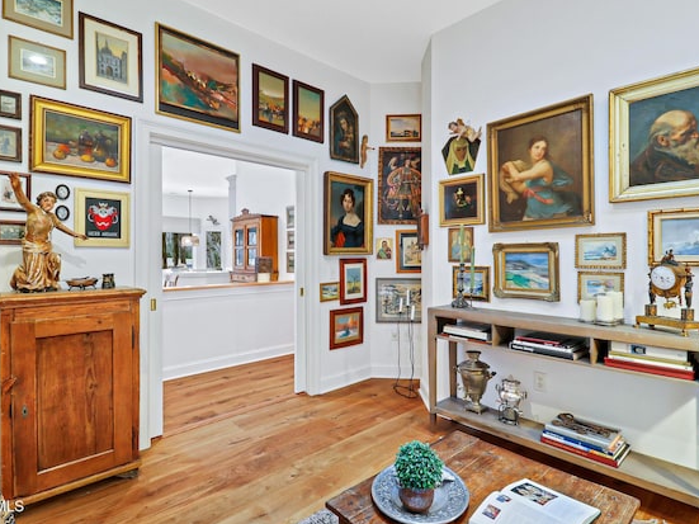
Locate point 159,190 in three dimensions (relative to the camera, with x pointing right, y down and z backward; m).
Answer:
(-1.42, -0.53, -2.74)

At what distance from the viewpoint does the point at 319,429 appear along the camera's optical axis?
9.64 ft

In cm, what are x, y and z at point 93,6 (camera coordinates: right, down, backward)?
(-164, -163, -232)

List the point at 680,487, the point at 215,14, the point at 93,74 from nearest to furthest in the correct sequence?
the point at 680,487
the point at 93,74
the point at 215,14

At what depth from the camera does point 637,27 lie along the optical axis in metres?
2.29

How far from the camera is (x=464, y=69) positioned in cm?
309

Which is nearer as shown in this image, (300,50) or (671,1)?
(671,1)

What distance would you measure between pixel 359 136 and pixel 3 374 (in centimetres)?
342

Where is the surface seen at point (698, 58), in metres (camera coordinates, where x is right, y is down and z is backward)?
(1.85, -1.08, -2.11)

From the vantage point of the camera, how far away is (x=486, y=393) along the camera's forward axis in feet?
9.90

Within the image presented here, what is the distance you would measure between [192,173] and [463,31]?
18.5 ft

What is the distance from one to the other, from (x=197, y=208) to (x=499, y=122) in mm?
9285

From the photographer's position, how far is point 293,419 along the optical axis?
311 cm

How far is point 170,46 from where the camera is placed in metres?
2.67

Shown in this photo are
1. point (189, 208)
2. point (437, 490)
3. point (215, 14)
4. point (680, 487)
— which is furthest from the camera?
point (189, 208)

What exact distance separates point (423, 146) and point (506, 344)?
2031 millimetres

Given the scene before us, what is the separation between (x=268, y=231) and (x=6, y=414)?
4.57m

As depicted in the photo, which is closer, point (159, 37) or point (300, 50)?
point (159, 37)

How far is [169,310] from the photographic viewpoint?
4016mm

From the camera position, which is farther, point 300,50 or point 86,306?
point 300,50

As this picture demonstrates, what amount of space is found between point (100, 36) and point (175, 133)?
0.71 m

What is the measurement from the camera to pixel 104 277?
218 cm

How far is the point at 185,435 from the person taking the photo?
110 inches
